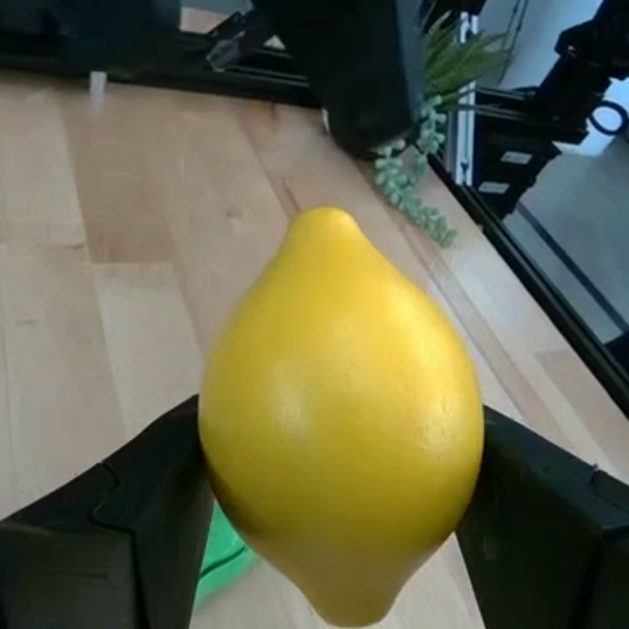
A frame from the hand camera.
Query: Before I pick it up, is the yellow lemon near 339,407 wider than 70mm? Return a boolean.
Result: false
